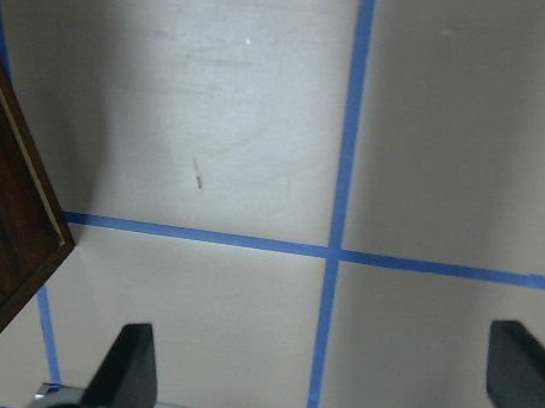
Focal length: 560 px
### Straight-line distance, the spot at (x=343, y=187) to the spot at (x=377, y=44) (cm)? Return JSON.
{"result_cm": 9.8}

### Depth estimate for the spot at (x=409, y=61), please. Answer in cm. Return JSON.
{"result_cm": 33.7}

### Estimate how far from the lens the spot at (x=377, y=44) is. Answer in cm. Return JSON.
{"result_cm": 33.5}

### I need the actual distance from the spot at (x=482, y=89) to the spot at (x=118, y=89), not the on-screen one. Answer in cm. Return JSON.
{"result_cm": 23.5}

